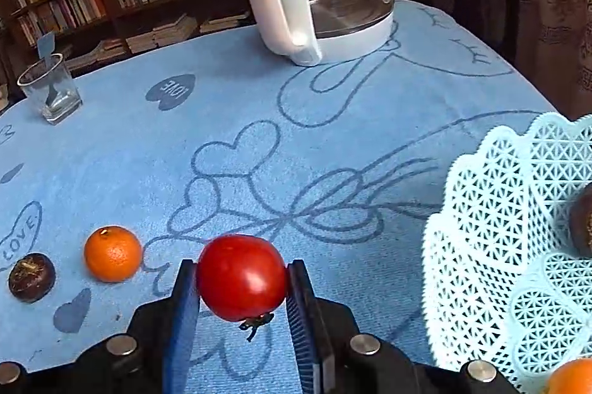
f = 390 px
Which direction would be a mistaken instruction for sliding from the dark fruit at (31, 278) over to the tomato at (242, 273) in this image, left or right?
left
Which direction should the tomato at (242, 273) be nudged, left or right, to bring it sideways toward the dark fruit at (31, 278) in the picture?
left
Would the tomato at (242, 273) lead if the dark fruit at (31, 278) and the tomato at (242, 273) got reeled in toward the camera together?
yes
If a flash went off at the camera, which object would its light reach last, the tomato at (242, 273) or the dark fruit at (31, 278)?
the dark fruit
